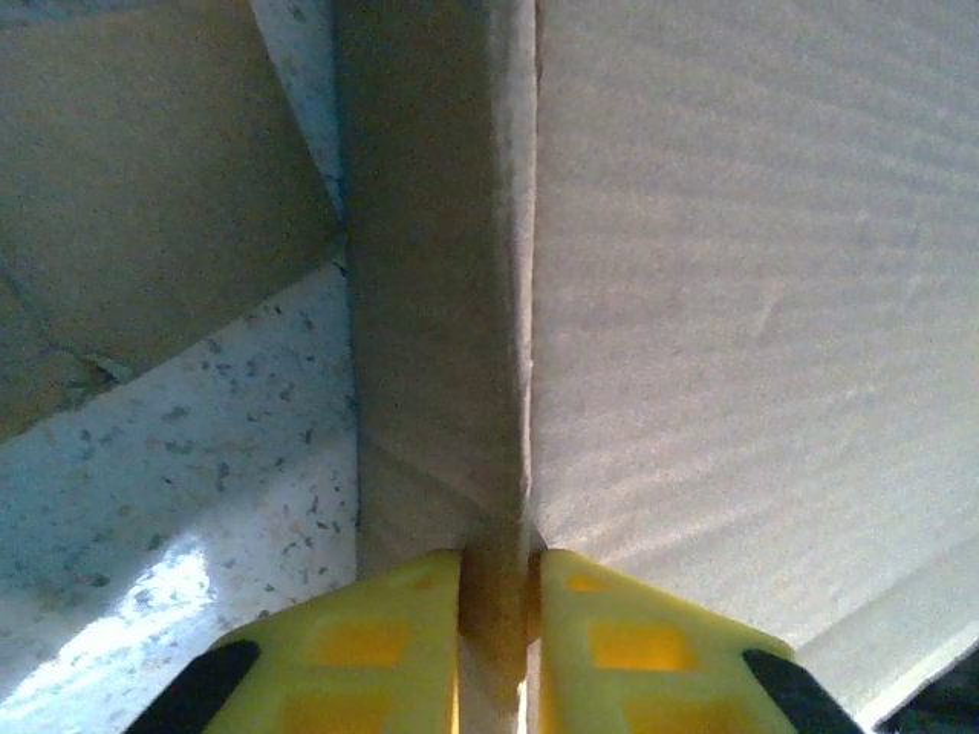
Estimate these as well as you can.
[request] Compute the left/right, up/down and forward/back components of the move to the cardboard near column 164, row 202, in the hand frame.
A: left: 4.9 centimeters; up: 5.5 centimeters; forward: 2.0 centimeters B: right: 4.9 centimeters; down: 5.5 centimeters; forward: 2.0 centimeters C: right: 4.9 centimeters; up: 5.5 centimeters; forward: 2.0 centimeters D: left: 4.9 centimeters; down: 5.5 centimeters; forward: 2.0 centimeters
[reply] A: left: 4.9 centimeters; up: 5.5 centimeters; forward: 2.0 centimeters
